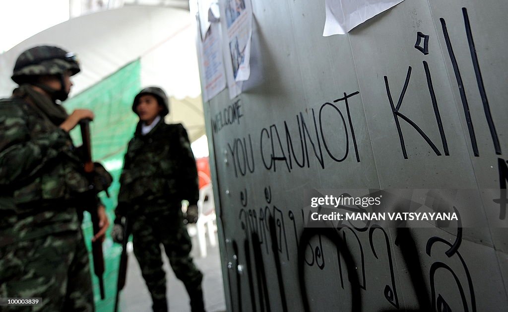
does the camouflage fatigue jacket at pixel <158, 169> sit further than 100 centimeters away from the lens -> Yep.
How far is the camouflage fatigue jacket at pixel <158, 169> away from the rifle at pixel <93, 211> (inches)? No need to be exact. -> About 18 inches.
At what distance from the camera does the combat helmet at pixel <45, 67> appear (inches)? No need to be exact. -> About 66 inches.
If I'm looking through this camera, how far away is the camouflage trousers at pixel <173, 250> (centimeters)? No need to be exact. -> About 206 centimeters.
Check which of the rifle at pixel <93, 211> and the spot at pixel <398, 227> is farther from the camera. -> The rifle at pixel <93, 211>.
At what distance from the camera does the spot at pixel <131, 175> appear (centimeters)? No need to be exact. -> About 214 centimeters.
